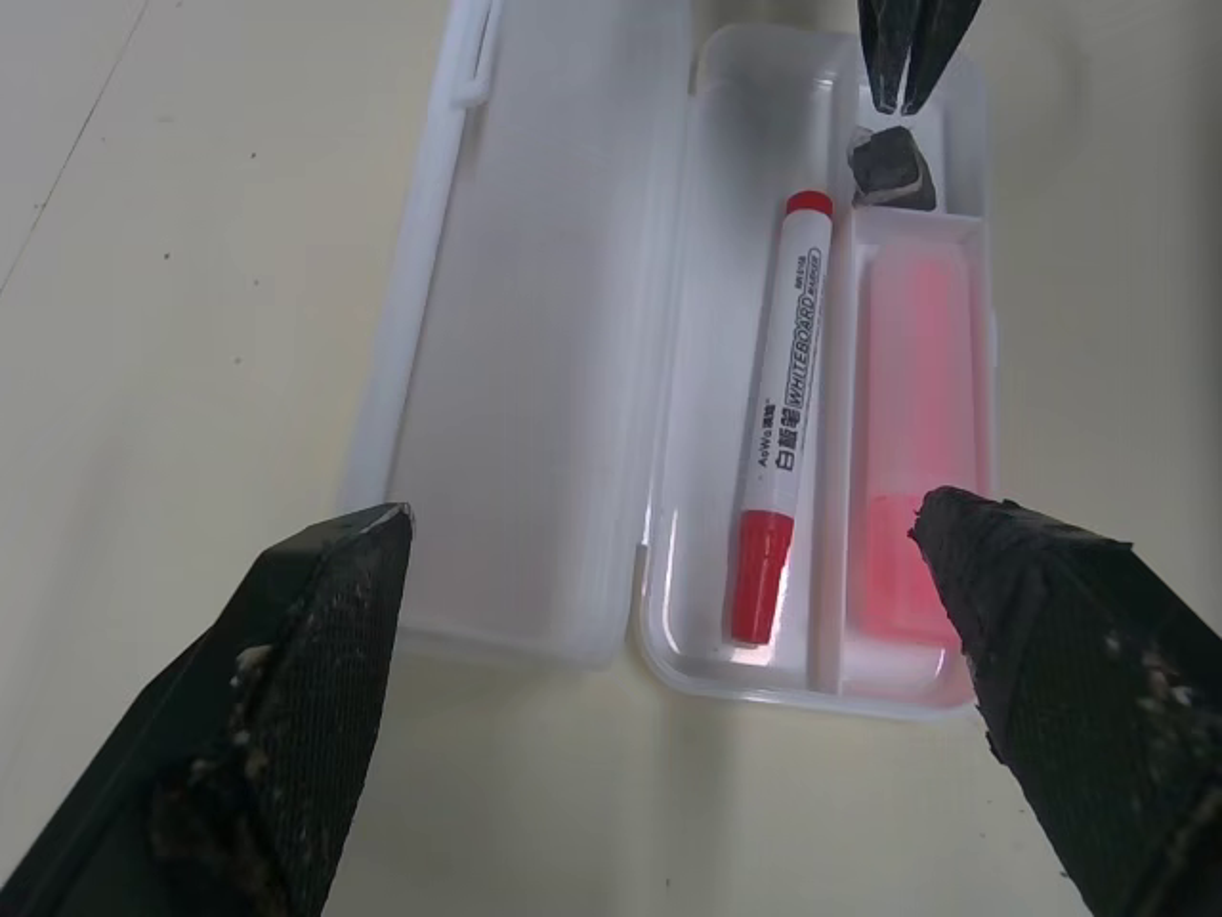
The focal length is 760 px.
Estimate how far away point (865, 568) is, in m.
0.19
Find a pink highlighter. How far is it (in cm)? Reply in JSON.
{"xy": [925, 440], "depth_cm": 19.7}
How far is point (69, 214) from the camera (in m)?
0.26
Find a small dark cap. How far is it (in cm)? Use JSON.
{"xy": [888, 165], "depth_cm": 21.9}
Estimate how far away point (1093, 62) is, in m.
0.26
